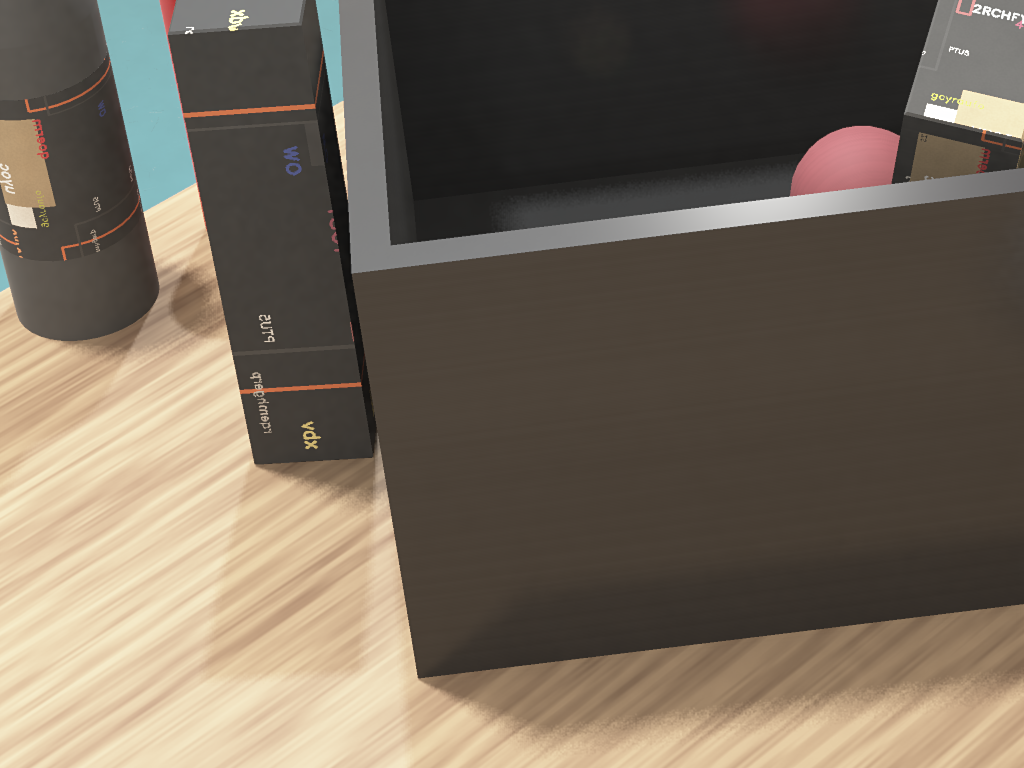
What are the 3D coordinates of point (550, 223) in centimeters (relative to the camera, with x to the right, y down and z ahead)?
(1.6, -6.7, 109.3)

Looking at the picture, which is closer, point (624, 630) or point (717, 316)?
point (717, 316)

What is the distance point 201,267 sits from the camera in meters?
1.10

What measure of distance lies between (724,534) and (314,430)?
0.19m

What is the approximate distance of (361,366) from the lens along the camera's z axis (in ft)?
3.18

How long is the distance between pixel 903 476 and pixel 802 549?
4.3 centimetres

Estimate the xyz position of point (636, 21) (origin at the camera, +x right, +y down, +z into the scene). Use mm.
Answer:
(51, -148, 1071)

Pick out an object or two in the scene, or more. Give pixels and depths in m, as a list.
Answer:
- box (276,222): 0.921 m

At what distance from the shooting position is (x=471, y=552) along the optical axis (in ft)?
2.81

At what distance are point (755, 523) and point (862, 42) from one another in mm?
301

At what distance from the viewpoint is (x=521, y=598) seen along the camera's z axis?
87.2 cm

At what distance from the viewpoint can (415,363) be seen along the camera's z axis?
31.85 inches

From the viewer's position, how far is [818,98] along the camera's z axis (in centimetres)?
110.1

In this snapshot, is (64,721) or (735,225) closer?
(735,225)

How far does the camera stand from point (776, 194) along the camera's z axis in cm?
109.4

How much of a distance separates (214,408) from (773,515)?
0.26 m

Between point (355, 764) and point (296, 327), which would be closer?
point (355, 764)

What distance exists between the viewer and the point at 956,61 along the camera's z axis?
85.5cm
